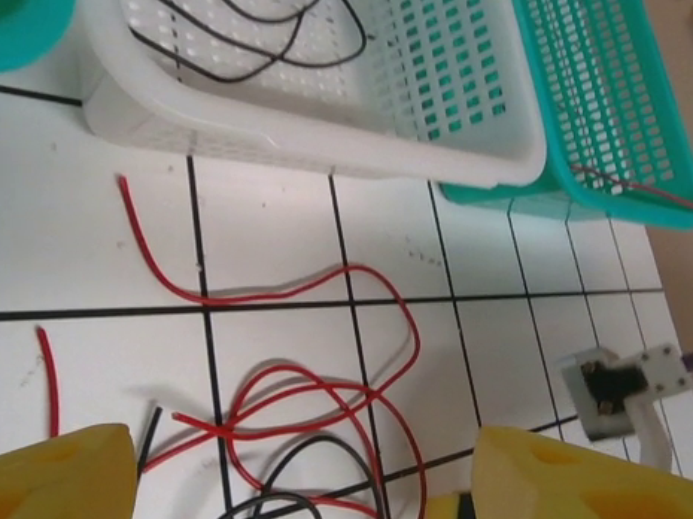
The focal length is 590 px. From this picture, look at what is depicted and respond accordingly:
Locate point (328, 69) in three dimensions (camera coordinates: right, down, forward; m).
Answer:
(-0.012, -0.126, 0.388)

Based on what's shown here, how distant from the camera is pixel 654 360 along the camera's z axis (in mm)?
282

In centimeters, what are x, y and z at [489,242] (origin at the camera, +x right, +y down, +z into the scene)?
(11.1, -1.4, 47.5)

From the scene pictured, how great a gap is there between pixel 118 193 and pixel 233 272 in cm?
7.0

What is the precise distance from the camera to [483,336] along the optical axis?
436mm

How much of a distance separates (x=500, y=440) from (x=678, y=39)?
2.723ft

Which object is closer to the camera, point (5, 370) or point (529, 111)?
point (5, 370)

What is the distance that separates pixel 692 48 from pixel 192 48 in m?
0.68

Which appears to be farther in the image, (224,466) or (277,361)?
(277,361)

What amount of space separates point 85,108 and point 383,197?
20.6 centimetres

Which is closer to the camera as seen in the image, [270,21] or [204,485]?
[204,485]

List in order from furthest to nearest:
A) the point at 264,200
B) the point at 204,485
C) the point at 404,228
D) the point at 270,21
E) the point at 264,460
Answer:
the point at 404,228, the point at 270,21, the point at 264,200, the point at 264,460, the point at 204,485

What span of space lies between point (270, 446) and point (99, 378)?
0.09 metres

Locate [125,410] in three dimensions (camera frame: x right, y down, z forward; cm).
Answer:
(-9.4, 6.5, 24.6)

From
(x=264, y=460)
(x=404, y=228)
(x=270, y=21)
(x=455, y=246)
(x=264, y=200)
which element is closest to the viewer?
(x=264, y=460)

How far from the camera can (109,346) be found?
9.74 inches

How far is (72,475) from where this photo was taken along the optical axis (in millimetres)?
71

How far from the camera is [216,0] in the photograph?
0.33 meters

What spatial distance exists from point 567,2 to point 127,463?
2.077 ft

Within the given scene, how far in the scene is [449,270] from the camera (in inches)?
16.86

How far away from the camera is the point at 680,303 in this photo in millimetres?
747

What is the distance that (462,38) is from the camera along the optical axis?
1.212 ft

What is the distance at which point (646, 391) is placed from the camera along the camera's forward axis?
0.28 m
